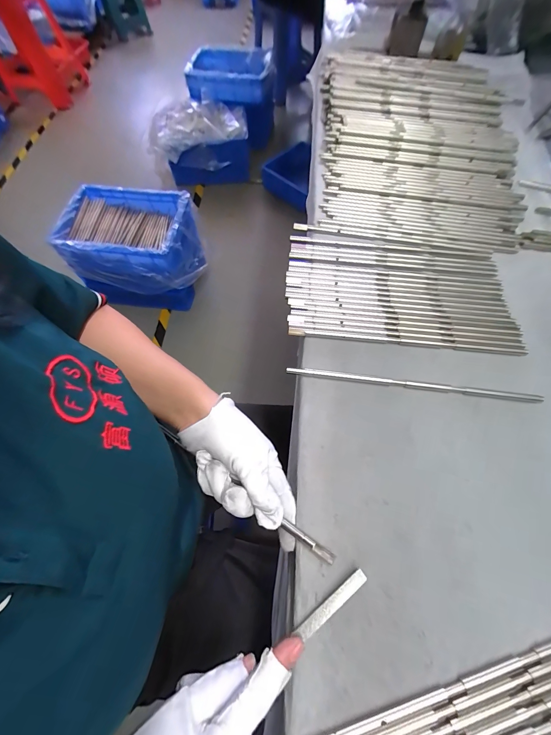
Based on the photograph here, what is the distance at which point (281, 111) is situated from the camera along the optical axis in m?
1.539

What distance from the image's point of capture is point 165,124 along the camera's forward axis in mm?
1326

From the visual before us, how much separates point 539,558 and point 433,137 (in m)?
0.532

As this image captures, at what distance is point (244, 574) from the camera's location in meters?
0.380

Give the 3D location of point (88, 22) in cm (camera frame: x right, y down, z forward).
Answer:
(-102.2, -189.3, 170.8)

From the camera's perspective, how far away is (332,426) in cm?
30.2

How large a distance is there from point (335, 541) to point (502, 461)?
6.84 inches

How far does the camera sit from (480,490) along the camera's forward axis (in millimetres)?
273

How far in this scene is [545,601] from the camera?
0.763ft

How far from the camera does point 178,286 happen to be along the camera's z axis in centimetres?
107.2

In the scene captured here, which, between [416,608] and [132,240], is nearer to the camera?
[416,608]

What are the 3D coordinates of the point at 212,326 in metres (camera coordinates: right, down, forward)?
(-0.357, -0.235, 1.776)

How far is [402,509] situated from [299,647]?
13.1 cm

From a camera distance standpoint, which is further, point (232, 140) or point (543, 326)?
point (232, 140)

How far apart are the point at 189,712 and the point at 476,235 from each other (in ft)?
1.775

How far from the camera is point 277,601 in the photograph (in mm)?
312

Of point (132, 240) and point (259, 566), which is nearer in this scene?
point (259, 566)

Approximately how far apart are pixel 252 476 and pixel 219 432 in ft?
0.159

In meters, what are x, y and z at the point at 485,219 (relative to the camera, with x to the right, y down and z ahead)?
(0.282, -0.198, 0.408)

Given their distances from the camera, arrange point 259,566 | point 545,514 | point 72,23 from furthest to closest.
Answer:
point 72,23 → point 259,566 → point 545,514

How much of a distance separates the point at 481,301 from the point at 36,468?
0.431m

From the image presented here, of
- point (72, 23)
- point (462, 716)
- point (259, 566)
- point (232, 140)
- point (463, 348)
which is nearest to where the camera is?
point (462, 716)

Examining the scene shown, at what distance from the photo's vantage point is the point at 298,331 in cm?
34.3
